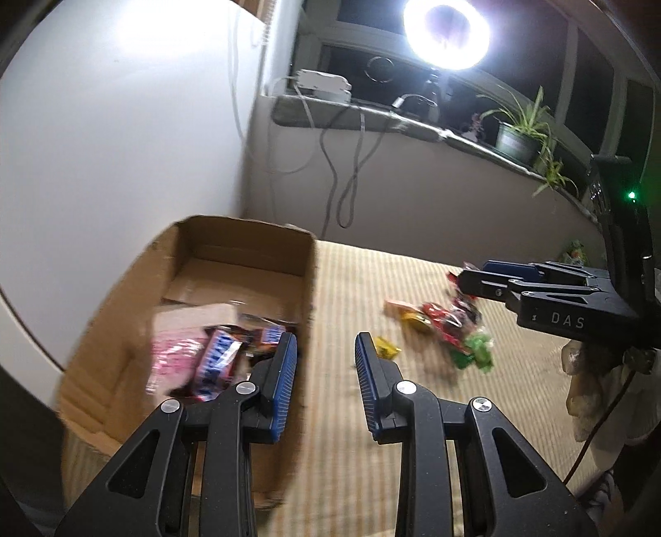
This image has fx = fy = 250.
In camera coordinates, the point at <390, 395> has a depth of 8 cm.
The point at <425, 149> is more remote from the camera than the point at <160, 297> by 32 cm.
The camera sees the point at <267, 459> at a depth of 15 cm.
